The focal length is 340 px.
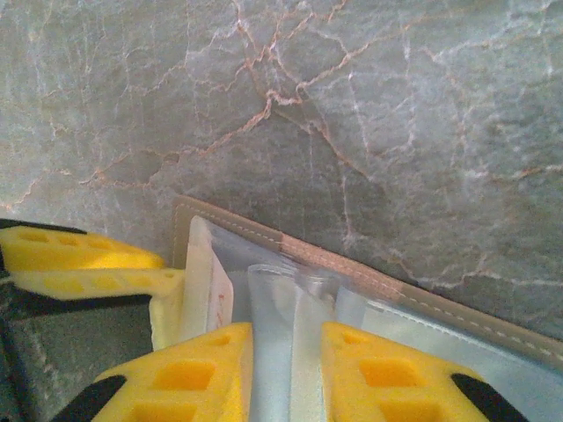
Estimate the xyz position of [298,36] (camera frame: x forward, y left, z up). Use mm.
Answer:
(107, -4, 54)

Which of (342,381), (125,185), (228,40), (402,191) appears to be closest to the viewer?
(342,381)

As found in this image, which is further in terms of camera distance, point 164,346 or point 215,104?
point 215,104

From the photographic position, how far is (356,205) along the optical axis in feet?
0.344

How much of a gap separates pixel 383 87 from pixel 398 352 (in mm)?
68

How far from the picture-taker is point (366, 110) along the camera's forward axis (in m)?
0.099

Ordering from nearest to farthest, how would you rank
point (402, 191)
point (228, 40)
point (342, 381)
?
point (342, 381) < point (402, 191) < point (228, 40)

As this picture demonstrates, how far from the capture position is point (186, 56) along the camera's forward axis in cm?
13.7

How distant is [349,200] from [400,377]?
5.2 centimetres

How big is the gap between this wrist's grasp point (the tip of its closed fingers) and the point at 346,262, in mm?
31

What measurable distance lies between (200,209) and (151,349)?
59 millimetres

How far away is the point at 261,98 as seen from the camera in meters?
0.119

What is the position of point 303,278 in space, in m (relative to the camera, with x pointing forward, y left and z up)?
(0.118, -0.006, -0.024)

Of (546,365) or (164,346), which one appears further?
(164,346)

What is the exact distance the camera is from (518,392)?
0.285 feet

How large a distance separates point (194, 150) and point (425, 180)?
92 millimetres

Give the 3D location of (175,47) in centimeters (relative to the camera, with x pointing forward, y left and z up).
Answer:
(14.0, 4.5, 6.6)

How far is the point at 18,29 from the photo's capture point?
0.220 meters

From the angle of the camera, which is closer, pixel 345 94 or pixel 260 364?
pixel 345 94

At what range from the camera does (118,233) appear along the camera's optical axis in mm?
189

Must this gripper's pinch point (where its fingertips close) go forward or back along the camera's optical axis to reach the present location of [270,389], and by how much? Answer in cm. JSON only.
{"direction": "forward", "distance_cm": 3.1}

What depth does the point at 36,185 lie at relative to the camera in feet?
0.802

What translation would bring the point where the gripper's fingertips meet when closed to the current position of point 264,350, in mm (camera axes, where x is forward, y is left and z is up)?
(31, 8, -17)

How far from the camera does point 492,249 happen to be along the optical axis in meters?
0.086

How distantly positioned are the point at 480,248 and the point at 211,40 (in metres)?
0.114

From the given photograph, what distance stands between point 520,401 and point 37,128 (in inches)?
11.26

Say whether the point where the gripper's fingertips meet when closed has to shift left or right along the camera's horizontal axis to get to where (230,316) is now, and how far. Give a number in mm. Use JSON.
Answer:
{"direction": "left", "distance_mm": 21}
